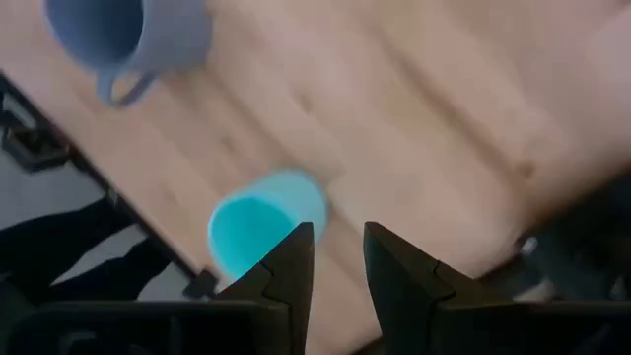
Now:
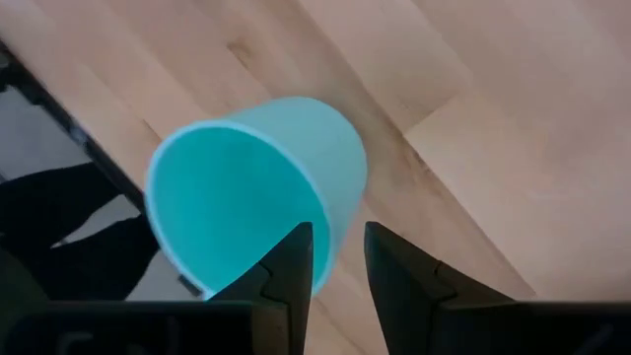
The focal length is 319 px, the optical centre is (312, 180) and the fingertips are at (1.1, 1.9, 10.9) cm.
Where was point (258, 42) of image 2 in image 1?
[235, 140]
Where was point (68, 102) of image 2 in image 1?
[109, 171]
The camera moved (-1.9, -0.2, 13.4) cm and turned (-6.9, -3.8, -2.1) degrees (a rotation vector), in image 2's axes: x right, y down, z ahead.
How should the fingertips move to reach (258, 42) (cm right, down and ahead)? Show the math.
Match in image 1: (235, 140)
Lens distortion: small
Corrected for the turn = (235, 140) rotated by (6.9, 3.8, 2.1) degrees = (258, 99)
Shift in y = 99 - 42 = 57 px
Pixels from centre = 99 - 180 = -81 px
Depth = (focal length · move down - pixels from centre · move ahead) / shift = (319 · (-0.2) - (-81) · 13.4) / 57 = (-63.8 - (-1085.4)) / 57 = 1021.6 / 57 = 17.9 cm
Right of the camera = (x - centre x) · depth / focal length = (258 - 312) · 17.9 / 319 = -3.0 cm
Down from the camera = (y - centre y) · depth / focal length = (42 - 180) · 17.9 / 319 = -7.7 cm
From the fingertips = (right, down, depth) - fingertips = (-3.0, -7.7, 17.9) - (1.1, 1.9, 10.9) = (-4.1, -9.6, 7.0) cm
Between the fingers? no
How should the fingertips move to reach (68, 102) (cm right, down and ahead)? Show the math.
Match in image 1: (109, 171)
Lens distortion: small
Corrected for the turn = (109, 171) rotated by (6.9, 3.8, 2.1) degrees = (137, 126)
Shift in x = 137 - 68 = 69 px
Pixels from centre = 137 - 312 = -175 px
Depth = (focal length · move right - pixels from centre · move ahead) / shift = (319 · (-1.9) - (-175) · 13.4) / 69 = (-606.1 - (-2345)) / 69 = 1738.9 / 69 = 25.2 cm
Right of the camera ≈ -19.6 cm
Down from the camera ≈ -6.2 cm
From the fingertips = (right, down, depth) - fingertips = (-19.6, -6.2, 25.2) - (1.1, 1.9, 10.9) = (-20.7, -8.1, 14.3) cm
Between the fingers? no
